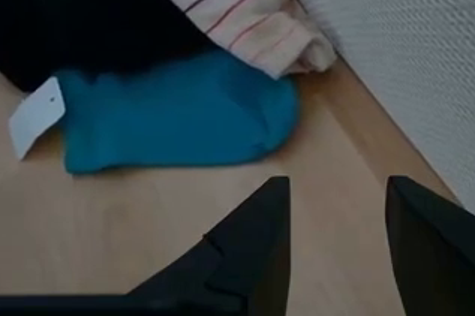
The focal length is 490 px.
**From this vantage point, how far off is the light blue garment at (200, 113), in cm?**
30.8 cm, roughly.

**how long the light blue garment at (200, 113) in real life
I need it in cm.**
That's around 15.4 cm.

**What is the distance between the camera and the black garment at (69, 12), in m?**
Estimated at 0.315 m.

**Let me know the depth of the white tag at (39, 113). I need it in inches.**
12.5 in or so.

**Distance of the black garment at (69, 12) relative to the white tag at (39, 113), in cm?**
Looks like 6.9 cm.

